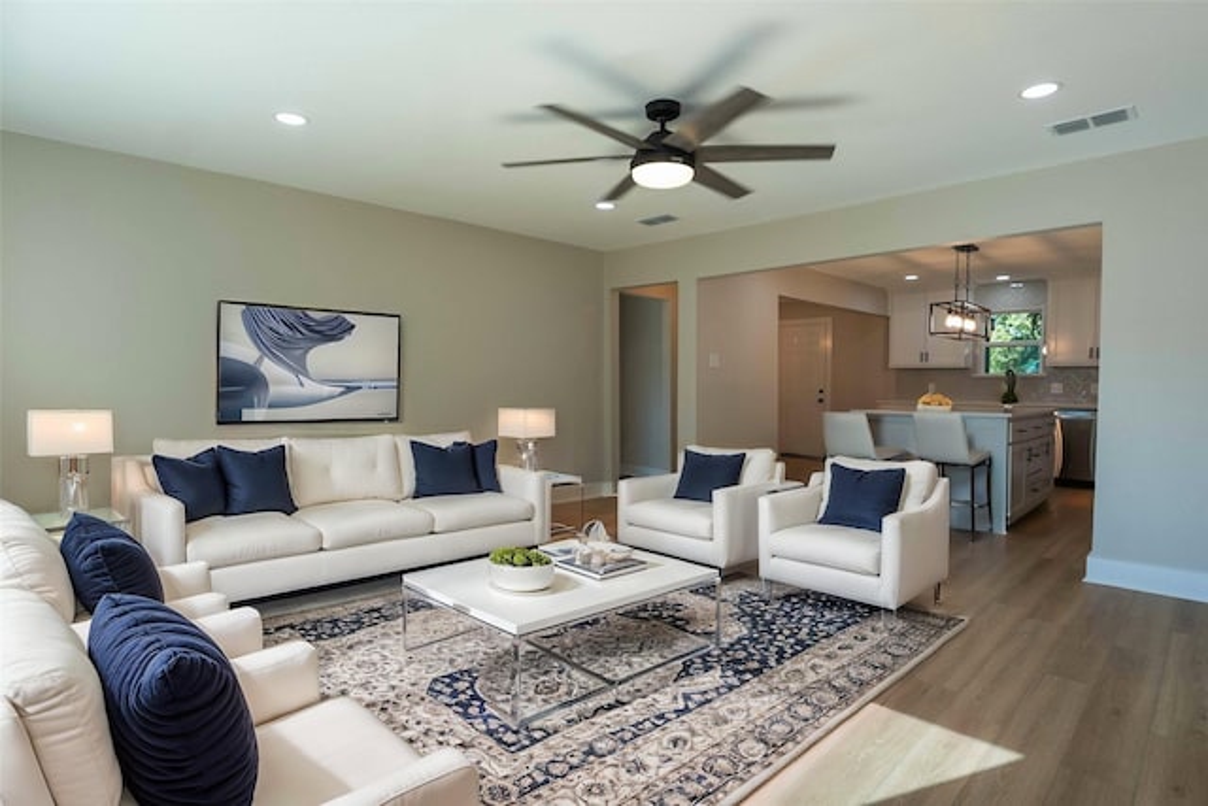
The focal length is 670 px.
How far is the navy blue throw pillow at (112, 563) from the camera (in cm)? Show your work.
Edges: (64, 564), (155, 565)
Real size ≈ 25.8 cm
Size in the image = √((155 - 64)² + (565 - 564)²) = 91 px
Depth = focal length · real size / size in the image = 670 · 25.8 / 91 = 190.0 cm
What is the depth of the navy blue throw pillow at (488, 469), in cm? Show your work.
Edges: (485, 441), (489, 492)
Real size ≈ 36.0 cm
Size in the image = √((489 - 485)² + (492 - 441)²) = 51 px
Depth = focal length · real size / size in the image = 670 · 36.0 / 51 = 472.9 cm
